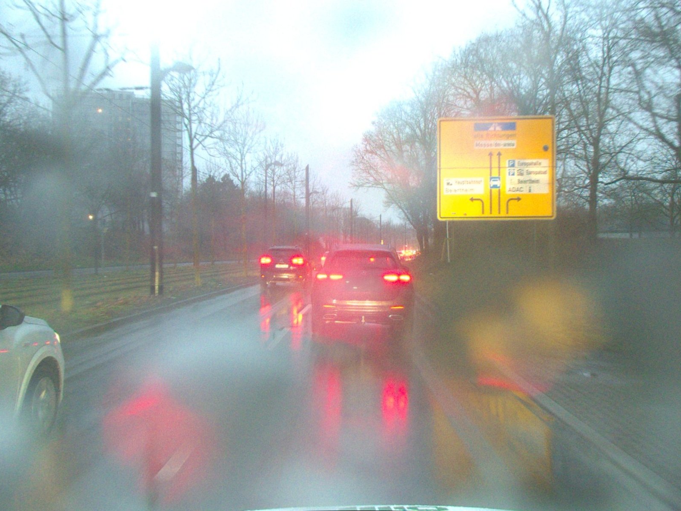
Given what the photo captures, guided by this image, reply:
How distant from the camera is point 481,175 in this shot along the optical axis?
811 inches

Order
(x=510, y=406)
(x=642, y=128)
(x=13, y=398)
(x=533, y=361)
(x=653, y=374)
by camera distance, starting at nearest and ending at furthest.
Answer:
(x=13, y=398) → (x=653, y=374) → (x=533, y=361) → (x=642, y=128) → (x=510, y=406)

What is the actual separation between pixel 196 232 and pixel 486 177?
10.6 m

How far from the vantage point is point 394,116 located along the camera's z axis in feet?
68.0

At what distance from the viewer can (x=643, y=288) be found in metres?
21.5

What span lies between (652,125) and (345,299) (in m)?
12.5

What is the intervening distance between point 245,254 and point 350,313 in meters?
23.2

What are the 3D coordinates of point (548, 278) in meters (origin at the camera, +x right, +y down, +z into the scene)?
(7.81, 0.81, 25.63)

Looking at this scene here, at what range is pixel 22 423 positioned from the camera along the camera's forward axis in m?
4.79

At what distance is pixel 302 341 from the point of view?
11450 mm

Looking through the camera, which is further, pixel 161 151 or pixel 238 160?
pixel 238 160

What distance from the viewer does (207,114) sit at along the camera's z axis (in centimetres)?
2524

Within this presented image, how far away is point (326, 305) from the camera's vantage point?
1147 cm

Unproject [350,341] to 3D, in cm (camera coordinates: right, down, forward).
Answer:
(17, 137, 1143)

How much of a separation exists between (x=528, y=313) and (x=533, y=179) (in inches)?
298

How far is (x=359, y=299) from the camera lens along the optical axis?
11492 mm

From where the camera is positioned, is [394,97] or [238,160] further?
[238,160]

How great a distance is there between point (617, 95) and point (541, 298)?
6121 mm

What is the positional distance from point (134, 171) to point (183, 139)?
21065 mm

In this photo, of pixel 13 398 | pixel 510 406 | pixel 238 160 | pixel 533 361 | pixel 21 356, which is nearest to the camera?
pixel 13 398

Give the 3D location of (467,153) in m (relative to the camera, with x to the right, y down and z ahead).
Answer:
(3.84, -2.93, 20.66)

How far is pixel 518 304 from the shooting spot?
638 inches

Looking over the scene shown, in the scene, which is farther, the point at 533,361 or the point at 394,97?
the point at 394,97
